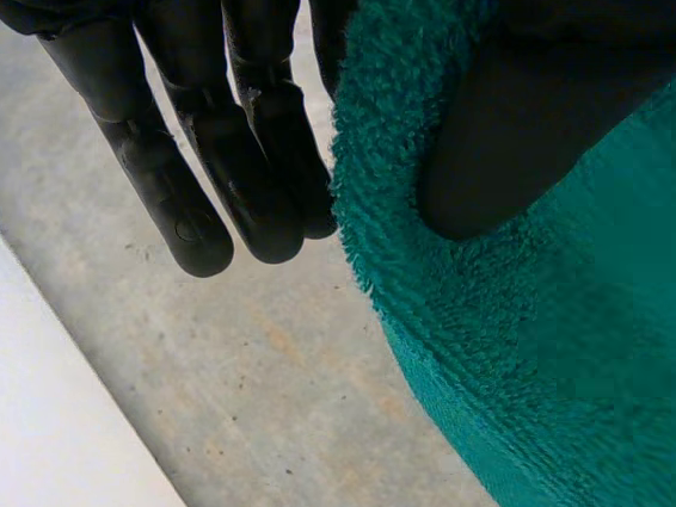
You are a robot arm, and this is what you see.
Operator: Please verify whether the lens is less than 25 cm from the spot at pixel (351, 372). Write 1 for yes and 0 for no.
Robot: 0
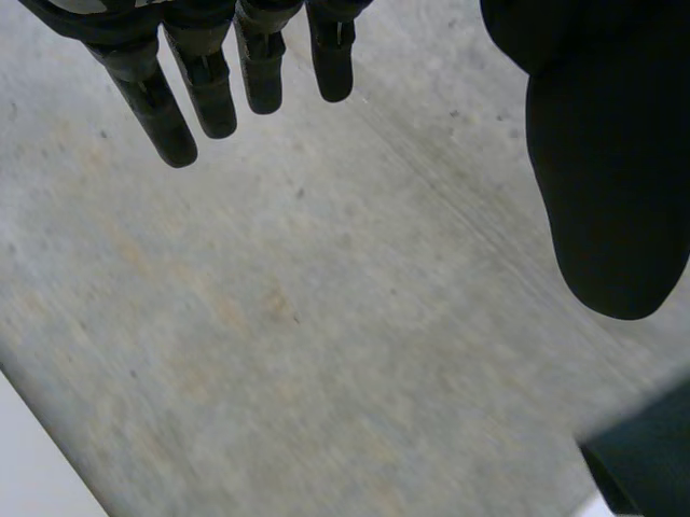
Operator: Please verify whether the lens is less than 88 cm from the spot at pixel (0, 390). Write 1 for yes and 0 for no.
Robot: 1
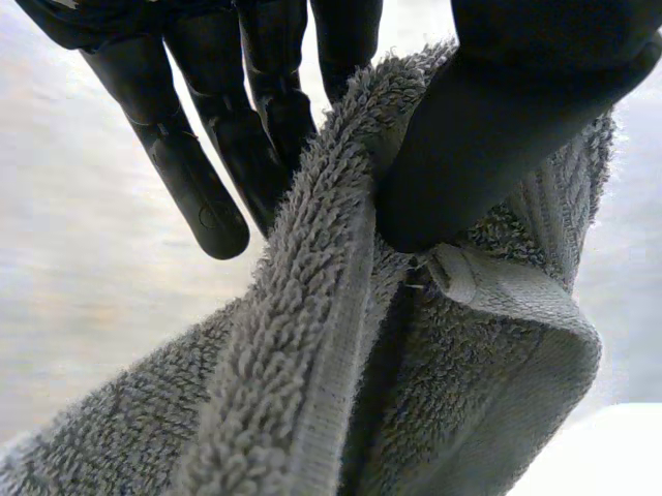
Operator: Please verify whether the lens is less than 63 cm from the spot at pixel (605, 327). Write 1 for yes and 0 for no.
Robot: 0
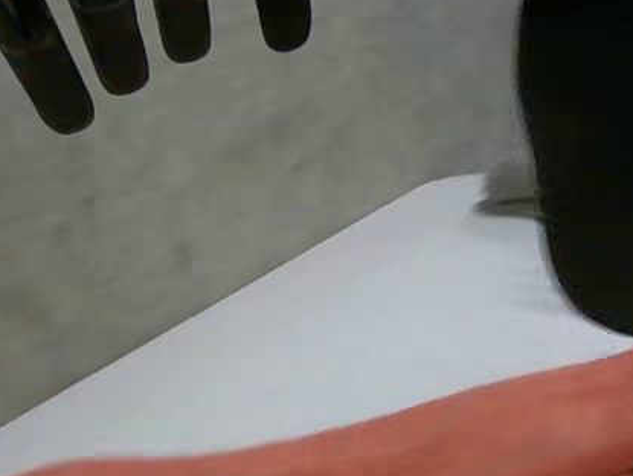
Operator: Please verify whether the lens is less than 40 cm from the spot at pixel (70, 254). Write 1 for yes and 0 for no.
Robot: 0
